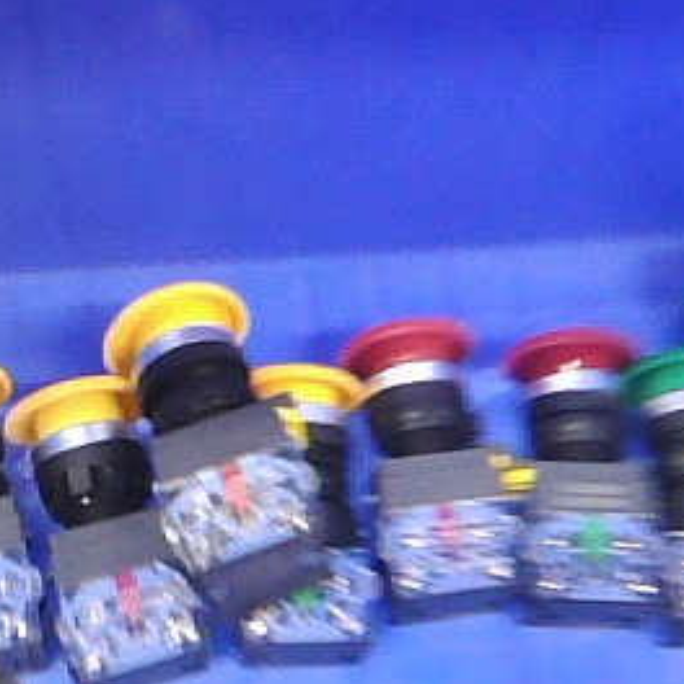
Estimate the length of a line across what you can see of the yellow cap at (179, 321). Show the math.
Actual size ≈ 3.7 cm
Opposite edges: (105, 348), (242, 299)
Size in pixels = sqrt((242 - 105)^2 + (348 - 299)^2) = 145 px
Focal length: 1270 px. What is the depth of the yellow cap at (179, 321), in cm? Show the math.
Depth = focal length * actual size / size in pixels = 1270 * 3.7 / 145 = 32.4 cm
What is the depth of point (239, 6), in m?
0.29
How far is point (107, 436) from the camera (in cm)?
32.4
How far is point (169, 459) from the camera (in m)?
0.30
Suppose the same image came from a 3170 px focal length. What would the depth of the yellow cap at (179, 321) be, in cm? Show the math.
Depth = focal length * actual size / size in pixels = 3170 * 3.7 / 145 = 80.9 cm
